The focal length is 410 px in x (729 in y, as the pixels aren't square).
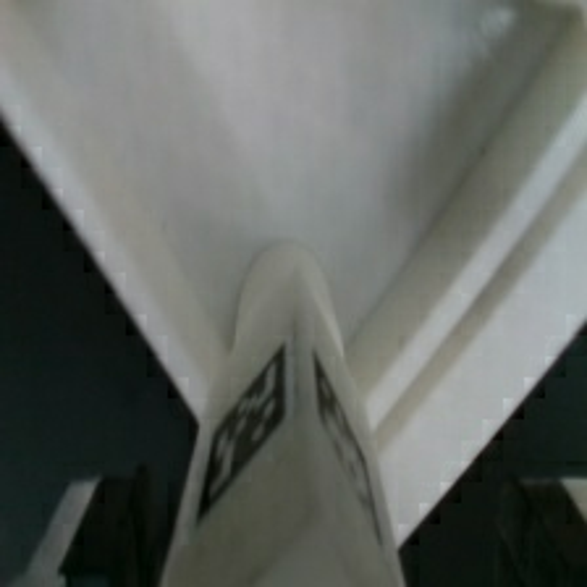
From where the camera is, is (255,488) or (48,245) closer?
(255,488)

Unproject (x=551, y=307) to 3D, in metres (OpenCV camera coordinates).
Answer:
(0.078, 0.003, 0.127)

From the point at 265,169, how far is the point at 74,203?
0.058 meters

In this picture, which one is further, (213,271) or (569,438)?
(569,438)

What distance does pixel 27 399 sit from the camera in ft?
0.484

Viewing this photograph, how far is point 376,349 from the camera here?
0.453ft

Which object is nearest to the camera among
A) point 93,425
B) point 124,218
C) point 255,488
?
point 255,488

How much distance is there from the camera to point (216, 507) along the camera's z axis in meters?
0.072

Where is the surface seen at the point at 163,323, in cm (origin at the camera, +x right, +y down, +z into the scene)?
(-4.0, 0.6, 12.4)

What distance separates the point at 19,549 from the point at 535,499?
0.575 ft

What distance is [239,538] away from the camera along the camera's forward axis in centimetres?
6.2

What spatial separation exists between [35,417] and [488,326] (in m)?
0.156

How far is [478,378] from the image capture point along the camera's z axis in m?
0.130

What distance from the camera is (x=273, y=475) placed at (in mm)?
65

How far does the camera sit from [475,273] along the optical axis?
125 mm

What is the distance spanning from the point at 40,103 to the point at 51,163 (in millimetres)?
10

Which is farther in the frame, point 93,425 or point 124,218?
point 93,425

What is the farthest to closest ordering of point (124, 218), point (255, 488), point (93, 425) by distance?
point (93, 425), point (124, 218), point (255, 488)

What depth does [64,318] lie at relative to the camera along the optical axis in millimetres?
143

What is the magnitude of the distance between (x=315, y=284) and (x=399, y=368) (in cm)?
3.1

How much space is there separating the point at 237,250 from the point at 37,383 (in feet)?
0.248

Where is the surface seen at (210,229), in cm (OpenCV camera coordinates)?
(-3.0, -1.1, 14.1)

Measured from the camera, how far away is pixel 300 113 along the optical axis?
13.7 centimetres
